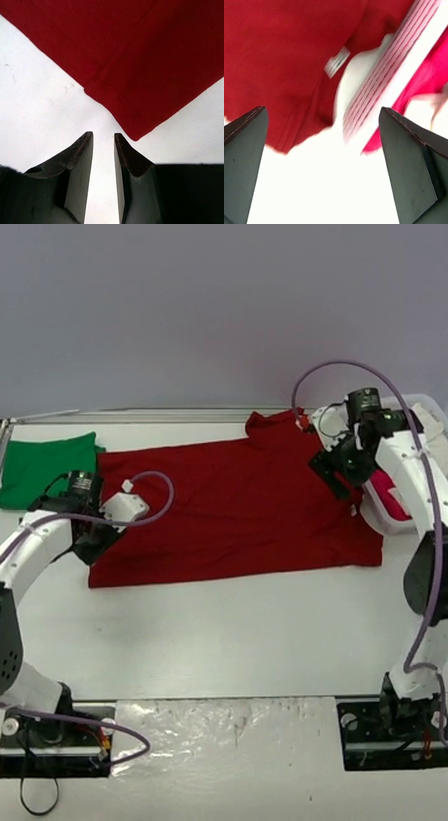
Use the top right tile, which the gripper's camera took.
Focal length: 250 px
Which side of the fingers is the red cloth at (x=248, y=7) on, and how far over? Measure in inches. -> 2.9 in left
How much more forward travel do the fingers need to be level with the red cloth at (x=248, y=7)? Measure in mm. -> About 131 mm
